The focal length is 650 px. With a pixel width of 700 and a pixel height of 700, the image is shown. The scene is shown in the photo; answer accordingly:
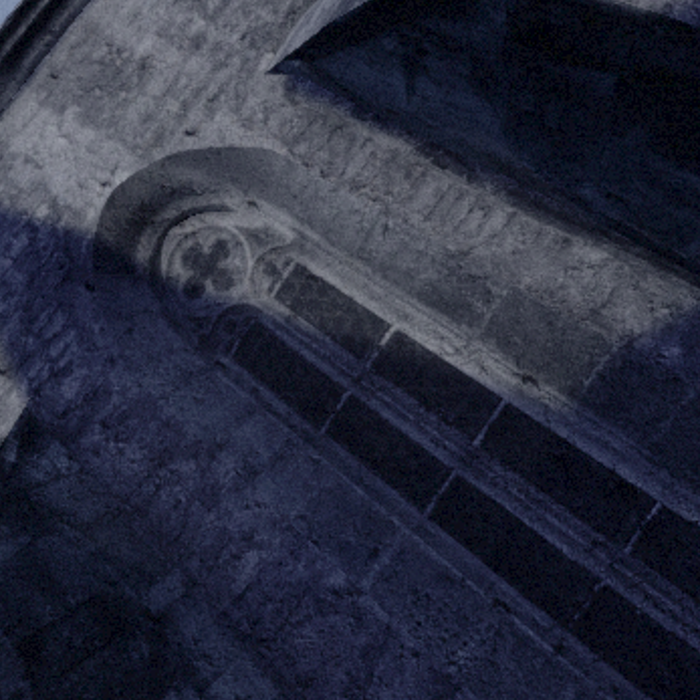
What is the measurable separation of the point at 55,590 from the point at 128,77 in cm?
272

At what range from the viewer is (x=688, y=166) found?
2143mm

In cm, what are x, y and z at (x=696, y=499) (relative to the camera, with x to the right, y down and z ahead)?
(128, 54, 277)

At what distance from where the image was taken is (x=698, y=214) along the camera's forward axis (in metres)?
2.34

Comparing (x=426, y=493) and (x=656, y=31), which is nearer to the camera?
(x=656, y=31)

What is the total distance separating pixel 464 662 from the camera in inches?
104

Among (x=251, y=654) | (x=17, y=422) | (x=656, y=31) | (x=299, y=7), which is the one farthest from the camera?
(x=299, y=7)

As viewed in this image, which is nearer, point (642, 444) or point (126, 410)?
point (642, 444)

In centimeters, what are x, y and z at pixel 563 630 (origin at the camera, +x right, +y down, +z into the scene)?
(80, 106, 283)

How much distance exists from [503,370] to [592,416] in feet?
1.25

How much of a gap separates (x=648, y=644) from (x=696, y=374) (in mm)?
1023

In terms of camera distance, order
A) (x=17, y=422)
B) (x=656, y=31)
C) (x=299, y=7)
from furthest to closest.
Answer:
(x=299, y=7) > (x=17, y=422) > (x=656, y=31)

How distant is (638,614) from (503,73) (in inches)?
81.8

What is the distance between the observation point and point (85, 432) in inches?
121

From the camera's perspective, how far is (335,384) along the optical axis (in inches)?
125

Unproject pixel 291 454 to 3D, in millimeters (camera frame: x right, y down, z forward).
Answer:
(-286, 463, 3029)

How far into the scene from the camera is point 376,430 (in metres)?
3.10

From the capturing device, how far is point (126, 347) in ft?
10.4

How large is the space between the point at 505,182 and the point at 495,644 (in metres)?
1.86

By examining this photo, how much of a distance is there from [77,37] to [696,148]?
3.44 m

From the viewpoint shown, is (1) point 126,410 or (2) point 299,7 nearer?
(1) point 126,410

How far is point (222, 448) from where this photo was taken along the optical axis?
9.69 ft

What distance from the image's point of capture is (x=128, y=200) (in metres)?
3.39
